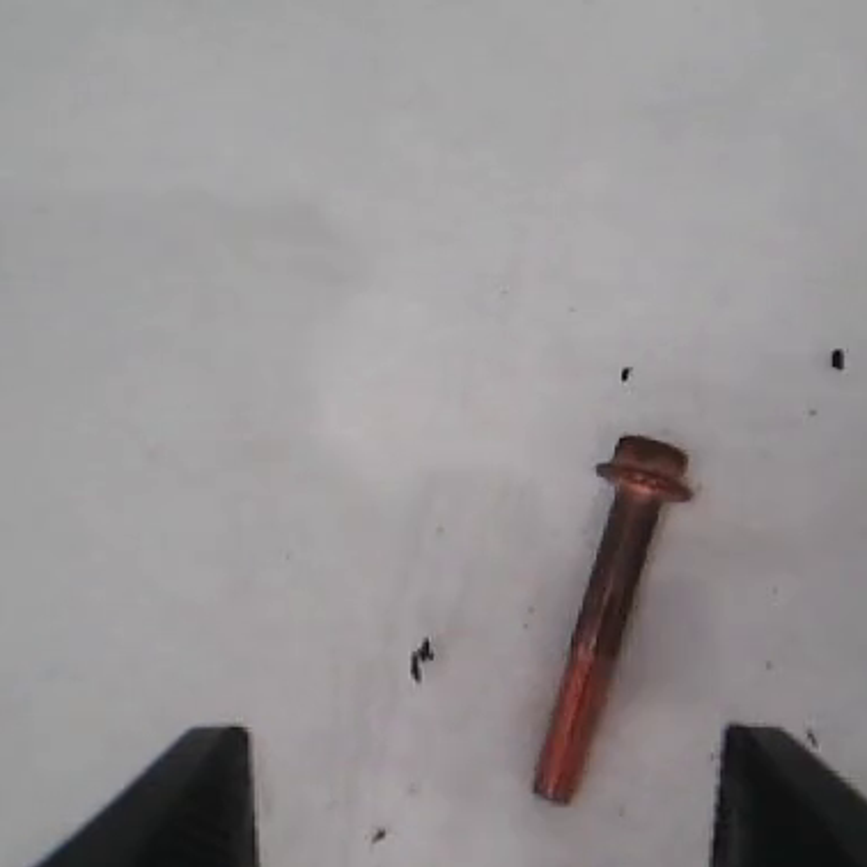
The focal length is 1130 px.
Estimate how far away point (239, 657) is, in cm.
24.6
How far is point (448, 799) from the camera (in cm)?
23.5
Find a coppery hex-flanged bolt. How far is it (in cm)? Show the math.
Pixel: (647, 469)
Edge pixels: (548, 726), (659, 442)
Span in the image = √((659 − 548)² + (726 − 442)²) = 305 px
Real span ≈ 6.3 cm
Depth = focal length × real span ÷ span in the image = 1130 × 6.3 ÷ 305 = 23.3 cm
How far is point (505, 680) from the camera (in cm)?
23.7
